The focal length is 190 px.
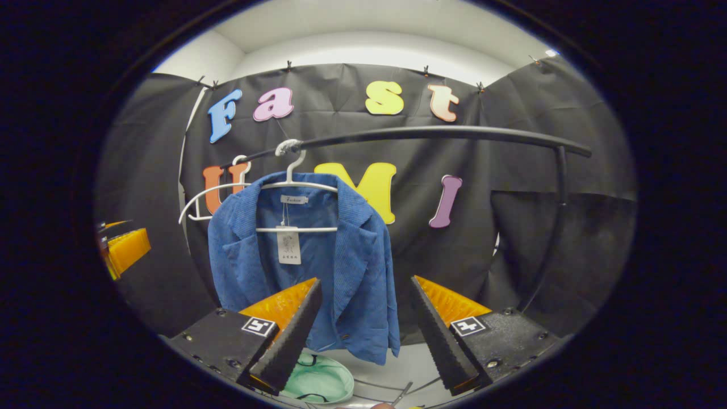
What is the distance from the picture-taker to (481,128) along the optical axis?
160 millimetres

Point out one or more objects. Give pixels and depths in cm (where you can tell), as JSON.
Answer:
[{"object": "black rail", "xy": [431, 133], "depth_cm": 19.3}, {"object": "pale green laundry hamper", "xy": [318, 380]}, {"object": "blue jacket", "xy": [346, 267], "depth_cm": 33.5}, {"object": "empty white hanger", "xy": [196, 207]}]

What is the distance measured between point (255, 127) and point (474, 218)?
1.22 metres

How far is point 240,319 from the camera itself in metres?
0.06

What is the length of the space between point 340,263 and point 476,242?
0.85 m

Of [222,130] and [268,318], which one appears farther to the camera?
[222,130]

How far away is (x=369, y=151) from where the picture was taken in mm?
767

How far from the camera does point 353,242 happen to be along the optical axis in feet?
1.10

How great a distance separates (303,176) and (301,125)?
0.54 metres

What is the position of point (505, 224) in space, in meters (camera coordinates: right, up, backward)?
(0.737, -0.089, -0.752)

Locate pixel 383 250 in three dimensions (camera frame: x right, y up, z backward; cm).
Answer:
(3.9, -9.6, -36.6)

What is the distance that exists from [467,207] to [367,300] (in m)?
0.76

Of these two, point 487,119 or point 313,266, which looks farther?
point 487,119

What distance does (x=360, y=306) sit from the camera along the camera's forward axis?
0.37 metres

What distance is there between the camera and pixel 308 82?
2.234 ft

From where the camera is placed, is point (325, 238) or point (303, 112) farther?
point (303, 112)

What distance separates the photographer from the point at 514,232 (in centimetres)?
67.9

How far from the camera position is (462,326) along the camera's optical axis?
6.6 centimetres
